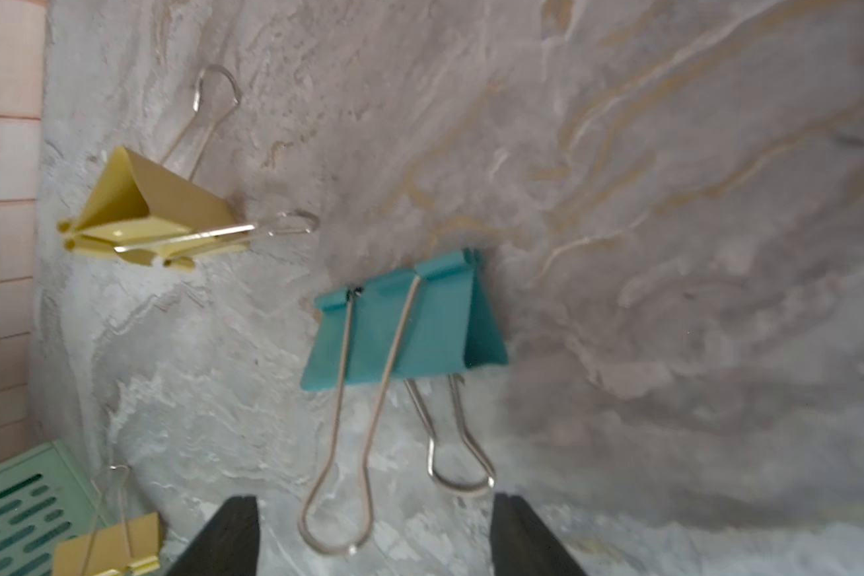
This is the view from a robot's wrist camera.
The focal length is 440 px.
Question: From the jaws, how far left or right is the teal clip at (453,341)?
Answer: Roughly 1.5 cm right.

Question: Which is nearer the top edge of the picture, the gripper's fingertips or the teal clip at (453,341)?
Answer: The teal clip at (453,341) is closer to the top edge than the gripper's fingertips.

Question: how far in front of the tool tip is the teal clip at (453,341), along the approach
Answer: 1.5 cm in the pointing direction.

